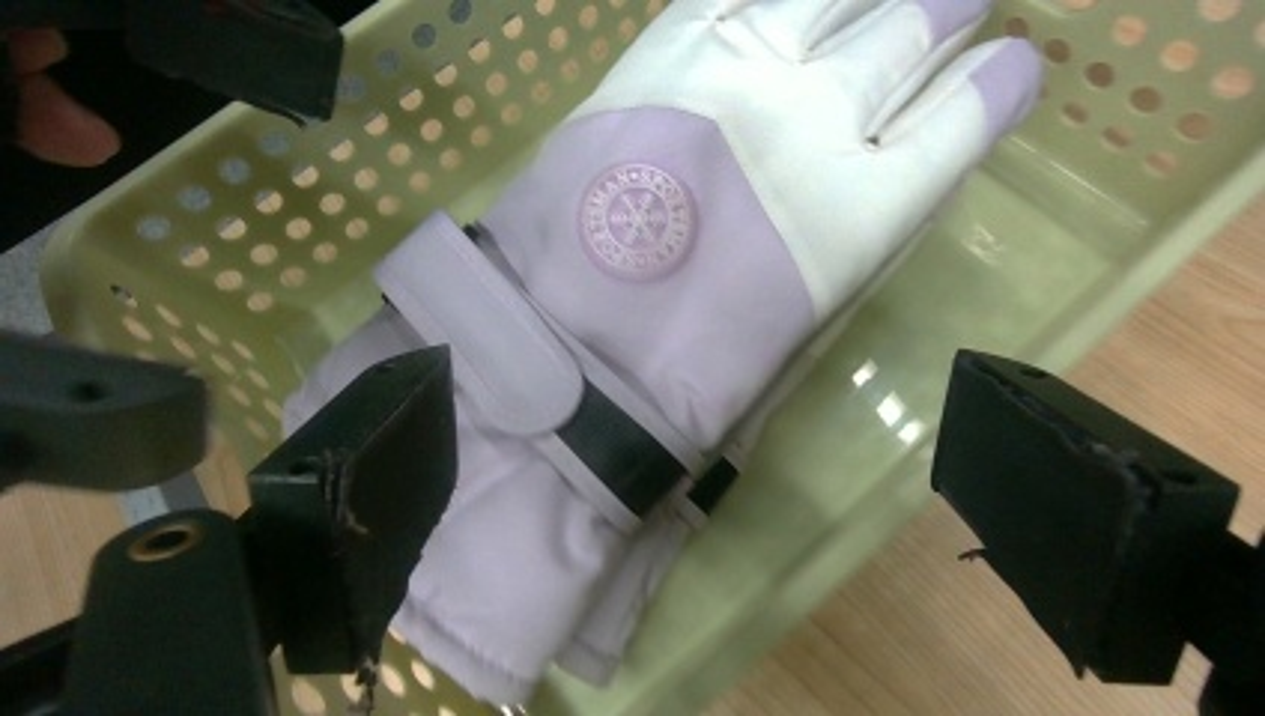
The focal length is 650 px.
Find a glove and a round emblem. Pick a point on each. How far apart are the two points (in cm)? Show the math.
Glove: at (717, 204), depth: about 16.4 cm
Round emblem: at (639, 204), depth: about 16.2 cm
Difference across the image: about 2.0 cm
Depth difference = 16.4 - 16.2 = 0.2 cm
Distance = sqrt(difference across the image^2 + depth difference^2) = sqrt(2.0^2 + 0.2^2) = 2.0 cm
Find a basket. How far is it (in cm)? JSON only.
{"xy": [207, 264], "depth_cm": 21.9}
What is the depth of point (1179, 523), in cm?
6.4
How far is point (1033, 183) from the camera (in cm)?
22.6
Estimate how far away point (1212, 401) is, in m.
0.193
